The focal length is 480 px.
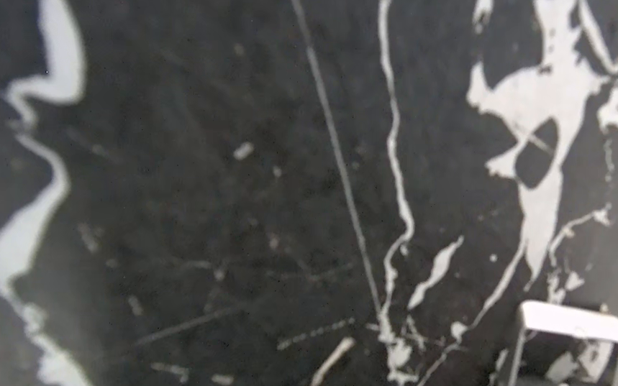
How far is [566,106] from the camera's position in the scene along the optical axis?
0.065 meters

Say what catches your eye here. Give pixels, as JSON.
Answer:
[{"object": "buckle", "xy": [569, 348]}]

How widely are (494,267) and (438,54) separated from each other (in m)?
0.030

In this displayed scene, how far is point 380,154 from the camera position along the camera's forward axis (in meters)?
0.066

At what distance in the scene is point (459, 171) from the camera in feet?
0.221

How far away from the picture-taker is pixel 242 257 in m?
0.068

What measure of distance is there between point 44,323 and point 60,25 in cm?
3.2

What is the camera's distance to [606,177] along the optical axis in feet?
0.219

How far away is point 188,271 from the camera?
68 mm

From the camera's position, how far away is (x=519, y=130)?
0.218 ft

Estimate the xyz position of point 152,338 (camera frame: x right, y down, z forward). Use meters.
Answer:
(-0.019, 0.018, 0.069)

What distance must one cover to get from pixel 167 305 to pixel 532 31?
5.9cm

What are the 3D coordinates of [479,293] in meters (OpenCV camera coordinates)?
(0.025, 0.014, 0.068)

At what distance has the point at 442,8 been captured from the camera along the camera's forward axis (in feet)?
0.206

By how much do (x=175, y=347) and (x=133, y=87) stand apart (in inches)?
1.13
